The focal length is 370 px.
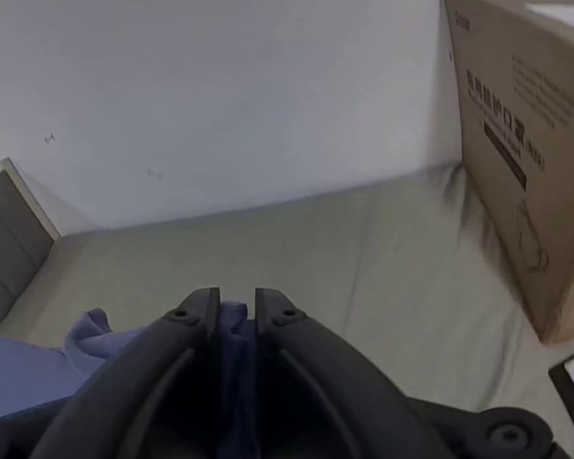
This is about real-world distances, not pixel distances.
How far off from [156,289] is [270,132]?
1.735 feet

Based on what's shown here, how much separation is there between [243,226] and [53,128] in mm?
699

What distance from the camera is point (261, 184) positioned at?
1.080 meters

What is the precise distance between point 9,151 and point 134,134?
568 mm

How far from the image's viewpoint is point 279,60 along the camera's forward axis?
831mm

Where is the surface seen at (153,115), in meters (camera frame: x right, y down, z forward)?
(-0.375, -0.315, 0.944)

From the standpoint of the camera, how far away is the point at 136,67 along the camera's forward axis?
84.8cm

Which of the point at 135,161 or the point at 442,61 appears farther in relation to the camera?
the point at 135,161

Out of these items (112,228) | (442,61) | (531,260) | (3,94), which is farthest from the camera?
(112,228)

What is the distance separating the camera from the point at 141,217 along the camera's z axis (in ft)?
3.961

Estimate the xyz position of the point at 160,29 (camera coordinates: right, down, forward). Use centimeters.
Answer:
(-31.4, -49.7, 77.9)

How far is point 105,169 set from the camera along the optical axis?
1.082 meters

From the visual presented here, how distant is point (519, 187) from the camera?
612 mm

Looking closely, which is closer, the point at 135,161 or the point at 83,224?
the point at 135,161

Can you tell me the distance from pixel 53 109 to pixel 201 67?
53.1 centimetres

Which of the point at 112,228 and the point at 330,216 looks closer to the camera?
the point at 330,216

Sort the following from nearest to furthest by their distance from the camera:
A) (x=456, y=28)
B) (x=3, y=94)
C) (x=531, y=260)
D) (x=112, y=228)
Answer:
(x=531, y=260) → (x=456, y=28) → (x=3, y=94) → (x=112, y=228)

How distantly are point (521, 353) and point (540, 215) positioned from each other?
0.244 m

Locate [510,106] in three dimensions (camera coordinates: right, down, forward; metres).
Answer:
(0.408, -0.192, 0.557)

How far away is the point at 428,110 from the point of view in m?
0.903

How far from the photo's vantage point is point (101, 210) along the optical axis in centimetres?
120.4

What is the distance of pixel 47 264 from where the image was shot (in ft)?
3.865

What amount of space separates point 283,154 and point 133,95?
46.0cm
